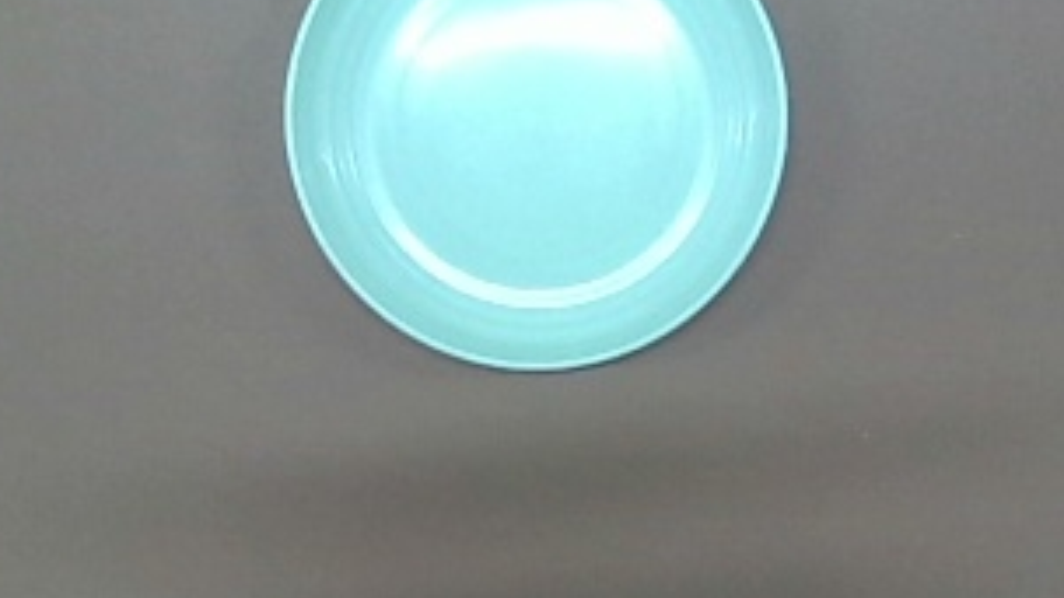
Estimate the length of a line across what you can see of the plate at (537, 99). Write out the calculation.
Actual size ≈ 19.6 cm
Opposite edges: (288, 117), (785, 117)
Apparent size = 785 − 288 = 497 px
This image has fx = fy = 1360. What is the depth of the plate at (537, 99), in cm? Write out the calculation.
Distance = focal length × actual size ÷ apparent size = 1360 × 19.6 ÷ 497 = 53.6 cm
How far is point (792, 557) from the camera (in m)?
0.584
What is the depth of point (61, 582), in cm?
58.7
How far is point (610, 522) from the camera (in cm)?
58.3
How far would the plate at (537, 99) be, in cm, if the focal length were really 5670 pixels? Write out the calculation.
Distance = focal length × actual size ÷ apparent size = 5670 × 19.6 ÷ 497 = 223.6 cm
